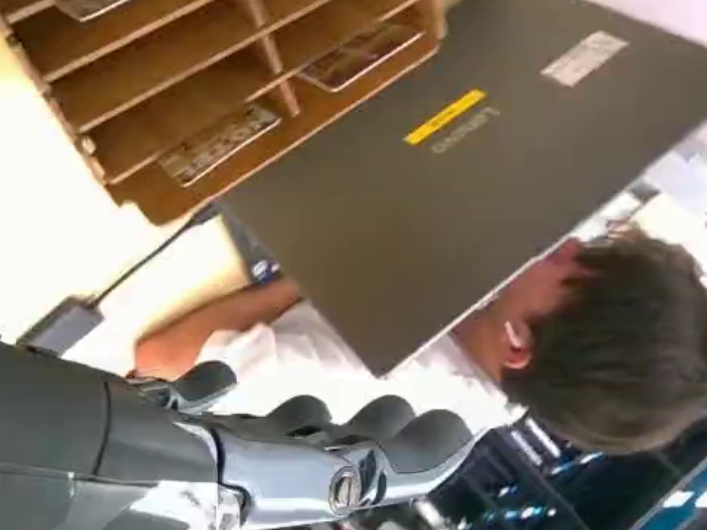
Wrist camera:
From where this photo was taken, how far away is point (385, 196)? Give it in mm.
The range from the camera to point (385, 196) is 461 mm.

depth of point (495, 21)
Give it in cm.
Point (495, 21) appears at a camera distance of 55.1 cm.

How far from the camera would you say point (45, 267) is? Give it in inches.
From where the picture was taken, point (45, 267) is about 19.2 in away.

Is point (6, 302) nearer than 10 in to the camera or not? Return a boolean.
False

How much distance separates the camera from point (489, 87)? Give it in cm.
The camera is separated from point (489, 87) by 50.5 cm.

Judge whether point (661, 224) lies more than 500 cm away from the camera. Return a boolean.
False

